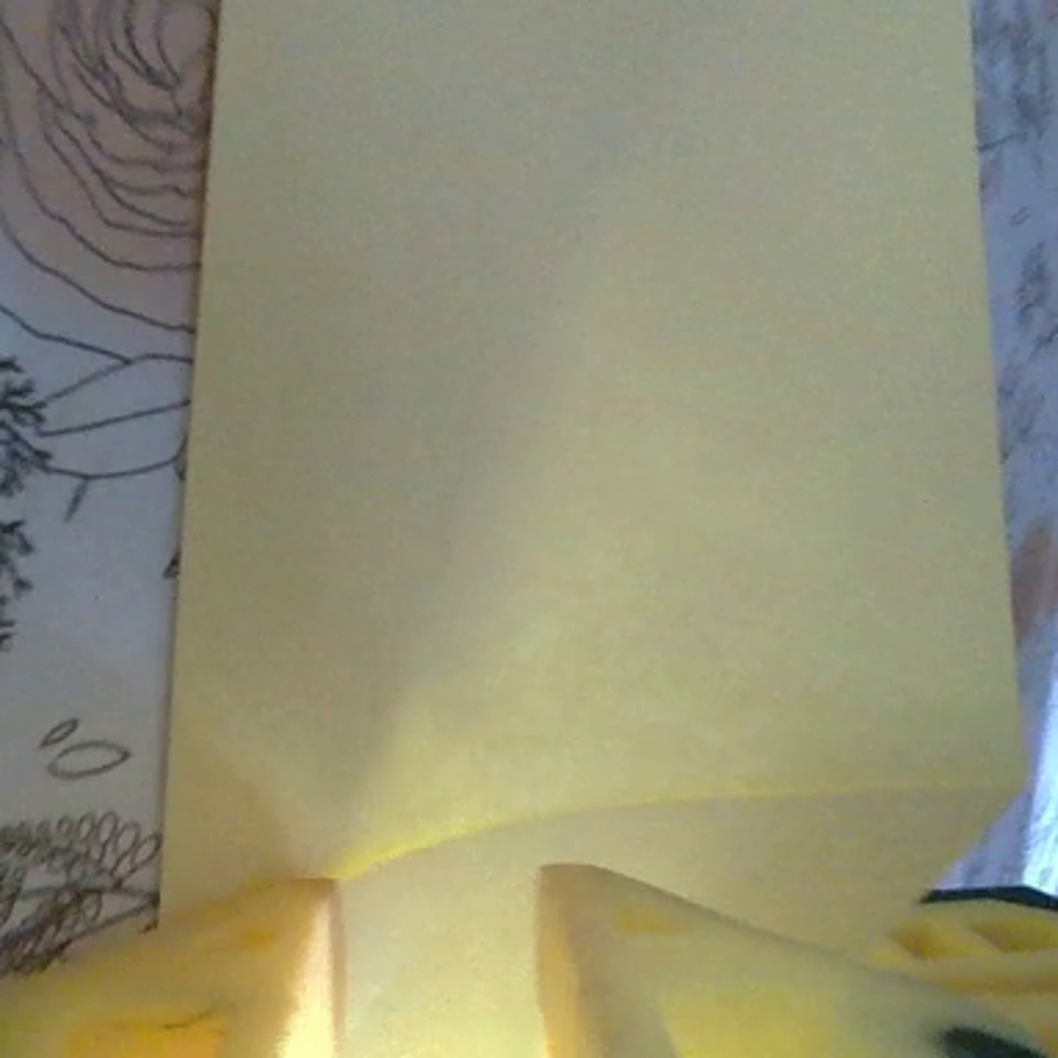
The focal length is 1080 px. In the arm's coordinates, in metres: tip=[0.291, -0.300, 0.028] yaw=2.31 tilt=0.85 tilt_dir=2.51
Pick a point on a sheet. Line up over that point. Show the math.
Sheet: at (578, 418)
Going straight down, the gripper lands at: (355, 875)
Gap right in the image ≈ 0.029 m
Gap up in the image ≈ 0.040 m
Image right, in the arm's axes = (cos(yaw), sin(yaw)) = (cos(2.31), sin(2.31)) = (-0.674, 0.739)
Image up, in the arm's axes = (-sin(yaw), cos(yaw)) = (-0.739, -0.674)
Move = gap right × image right + gap up × image up = 0.029 × (-0.674, 0.739) + 0.040 × (-0.739, -0.674) = (-0.049, -0.006) m
New position = tip + move = (0.291, -0.300) + (-0.049, -0.006) = (0.242, -0.306) m
Length of the move = √((-0.049)² + (-0.006)²) = 0.049 m
Lined up before the move (within 0.02 m)? 0.049 ≥ 0.02, so no
